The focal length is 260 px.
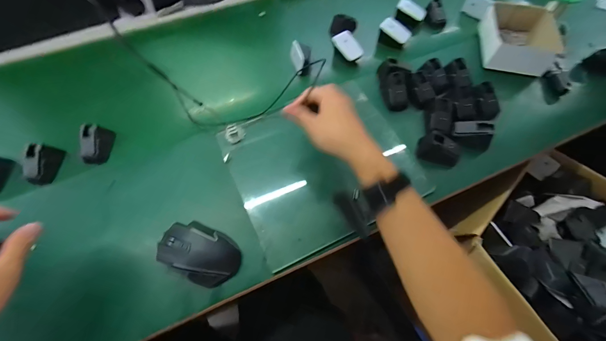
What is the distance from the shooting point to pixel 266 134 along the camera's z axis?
515 millimetres

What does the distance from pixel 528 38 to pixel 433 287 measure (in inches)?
25.21

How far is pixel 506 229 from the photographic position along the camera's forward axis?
1.583 ft

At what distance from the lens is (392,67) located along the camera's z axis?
513mm

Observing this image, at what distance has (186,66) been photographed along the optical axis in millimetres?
818

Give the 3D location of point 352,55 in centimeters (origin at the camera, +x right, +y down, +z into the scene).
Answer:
(10.9, -25.2, 56.6)

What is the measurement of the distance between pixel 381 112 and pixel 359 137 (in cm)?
22.3

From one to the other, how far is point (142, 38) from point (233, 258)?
64.9cm

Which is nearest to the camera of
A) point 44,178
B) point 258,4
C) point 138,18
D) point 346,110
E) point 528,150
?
point 346,110

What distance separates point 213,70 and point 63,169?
538mm

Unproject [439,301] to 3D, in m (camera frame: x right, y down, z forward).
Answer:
(0.150, 0.144, 0.284)

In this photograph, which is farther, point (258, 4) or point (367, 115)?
point (258, 4)

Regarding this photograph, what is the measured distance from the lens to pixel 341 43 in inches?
22.22

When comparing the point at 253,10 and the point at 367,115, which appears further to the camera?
the point at 253,10

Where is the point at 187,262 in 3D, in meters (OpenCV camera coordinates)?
(-0.163, 0.130, 0.366)

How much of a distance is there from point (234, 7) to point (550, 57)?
77.0 cm

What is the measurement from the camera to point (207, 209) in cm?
47.2

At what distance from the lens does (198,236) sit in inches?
14.84

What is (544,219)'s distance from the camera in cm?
50.6

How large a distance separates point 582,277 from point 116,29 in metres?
1.072

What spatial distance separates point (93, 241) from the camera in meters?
0.424

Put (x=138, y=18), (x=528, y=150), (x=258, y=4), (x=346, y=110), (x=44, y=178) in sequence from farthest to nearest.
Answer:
(x=258, y=4) > (x=138, y=18) > (x=528, y=150) > (x=44, y=178) > (x=346, y=110)
